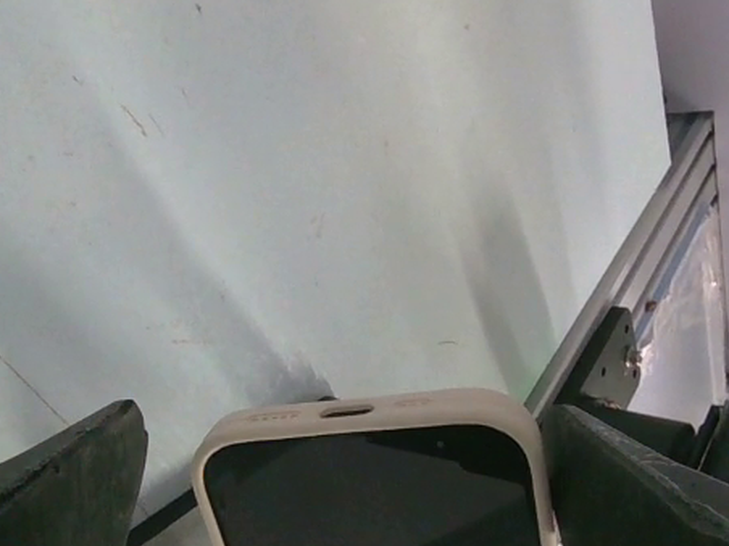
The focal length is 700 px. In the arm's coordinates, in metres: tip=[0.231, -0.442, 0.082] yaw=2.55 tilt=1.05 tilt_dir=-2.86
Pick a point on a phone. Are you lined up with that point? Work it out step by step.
Phone: pixel (374, 503)
Spot straight below the gripper: (337, 421)
Offset right in the image ~ 0.000 m
Offset up in the image ~ -0.016 m
Image right, in the arm's axes = (cos(yaw), sin(yaw)) = (cos(2.55), sin(2.55)) = (-0.830, 0.558)
Image up, in the arm's axes = (-sin(yaw), cos(yaw)) = (-0.558, -0.830)
Move = offset right * image right + offset up * image up = 0.000 * (-0.830, 0.558) + (-0.016) * (-0.558, -0.830) = (0.009, 0.013) m
New position = tip + move = (0.231, -0.442) + (0.009, 0.013) = (0.240, -0.429) m
Distance to move = sqrt(0.009**2 + 0.013**2) = 0.016 m
Lined up (within 0.02 m)? 0.016 < 0.02, so yes
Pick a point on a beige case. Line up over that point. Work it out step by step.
Beige case: pixel (455, 406)
Spot straight below the gripper: (337, 421)
Offset right in the image ~ 0.005 m
Offset up in the image ~ 0.007 m
Image right, in the arm's axes = (cos(yaw), sin(yaw)) = (cos(2.55), sin(2.55)) = (-0.830, 0.558)
Image up, in the arm's axes = (-sin(yaw), cos(yaw)) = (-0.558, -0.830)
Move = offset right * image right + offset up * image up = 0.005 * (-0.830, 0.558) + 0.007 * (-0.558, -0.830) = (-0.008, -0.003) m
New position = tip + move = (0.231, -0.442) + (-0.008, -0.003) = (0.223, -0.445) m
Distance to move = sqrt((-0.008)**2 + (-0.003)**2) = 0.009 m
Lined up before the move (within 0.02 m)? 0.009 < 0.02, so yes
